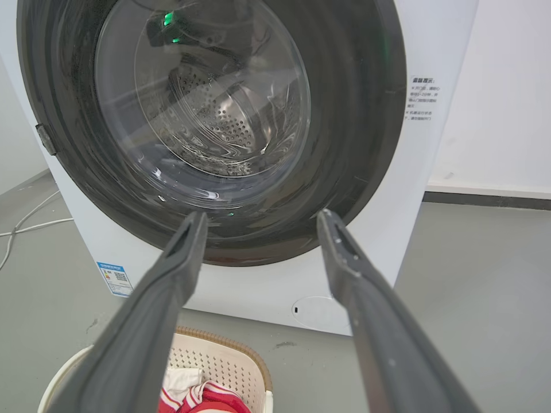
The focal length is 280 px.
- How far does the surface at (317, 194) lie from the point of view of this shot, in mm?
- About 371 millimetres
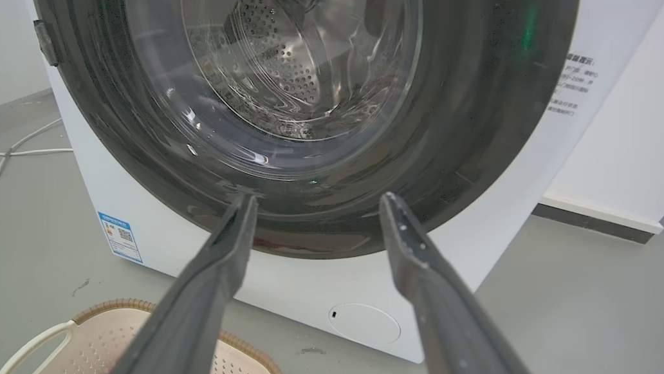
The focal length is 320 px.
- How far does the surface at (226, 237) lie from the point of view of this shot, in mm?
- About 92 millimetres
